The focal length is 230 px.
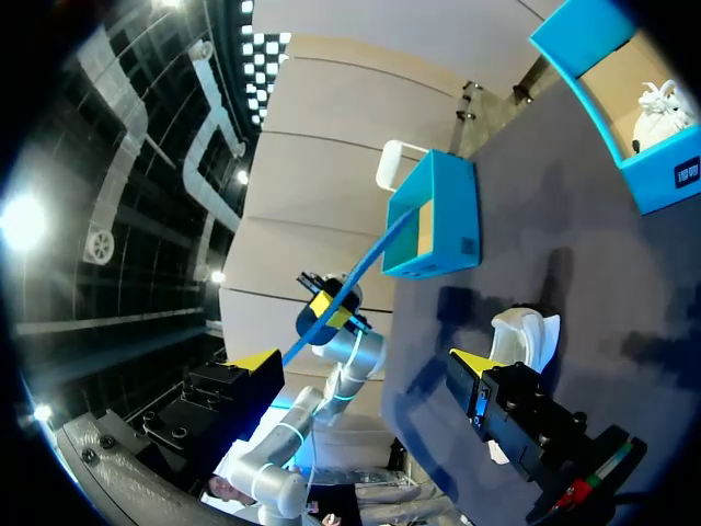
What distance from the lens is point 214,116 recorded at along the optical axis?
10.678 feet

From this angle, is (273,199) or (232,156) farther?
(232,156)

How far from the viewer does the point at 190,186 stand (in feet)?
11.54

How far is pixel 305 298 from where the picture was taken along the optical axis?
67.56 inches

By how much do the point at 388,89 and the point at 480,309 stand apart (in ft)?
7.04

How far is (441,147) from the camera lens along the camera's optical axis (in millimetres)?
1985

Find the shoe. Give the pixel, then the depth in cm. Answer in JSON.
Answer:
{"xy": [526, 328], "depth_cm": 26.6}

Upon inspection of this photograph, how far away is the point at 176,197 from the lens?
3.29m

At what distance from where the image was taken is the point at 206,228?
450.2cm

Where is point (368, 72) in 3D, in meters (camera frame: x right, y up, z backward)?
(0.021, 1.841, -1.580)

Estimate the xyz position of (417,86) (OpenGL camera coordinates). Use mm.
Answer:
(502, 1788, -1684)

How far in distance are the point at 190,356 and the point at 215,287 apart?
6.483 ft

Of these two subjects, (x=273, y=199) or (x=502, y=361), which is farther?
(x=273, y=199)

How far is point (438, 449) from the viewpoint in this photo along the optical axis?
1.589 feet

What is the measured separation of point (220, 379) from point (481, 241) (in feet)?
1.91

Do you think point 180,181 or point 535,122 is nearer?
point 535,122

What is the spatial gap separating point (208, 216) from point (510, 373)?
19.860 ft

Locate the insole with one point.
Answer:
(378, 253)

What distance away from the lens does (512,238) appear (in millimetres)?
417
